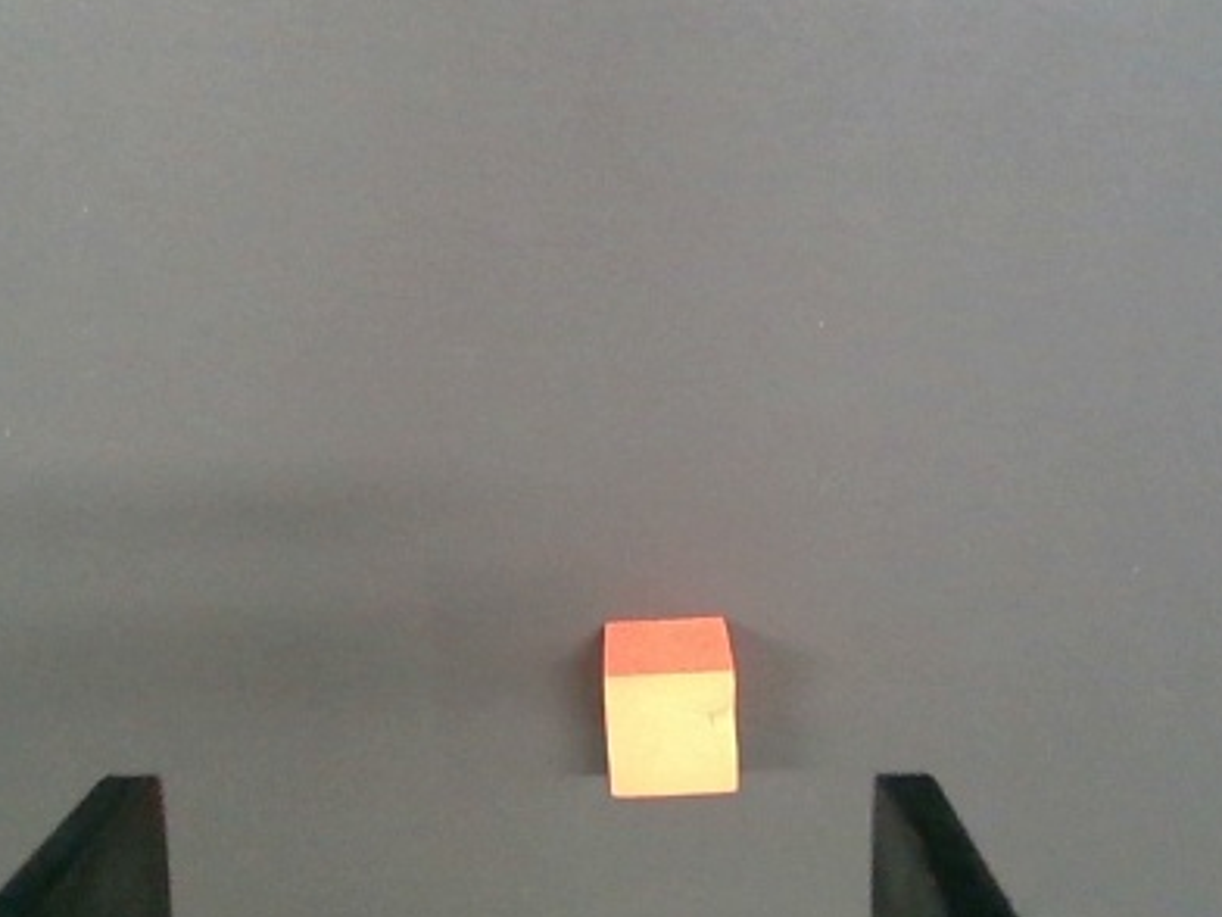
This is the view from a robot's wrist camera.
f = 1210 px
* **range to the orange block seen at <668, 669>:** 56.2 centimeters
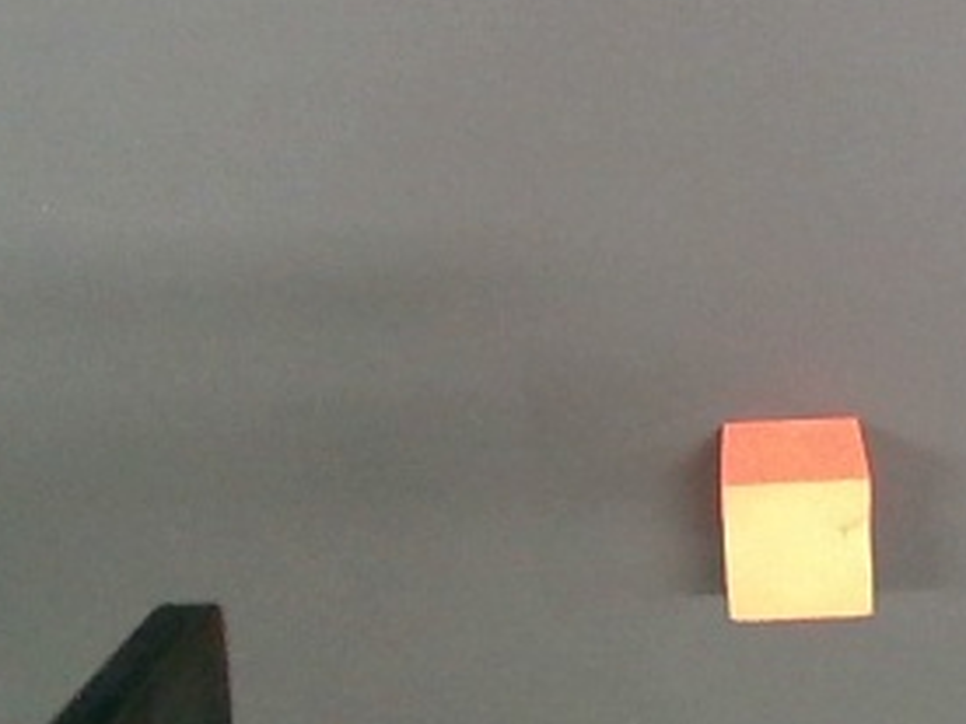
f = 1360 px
* **range to the orange block seen at <792, 473>:** 56.0 centimeters
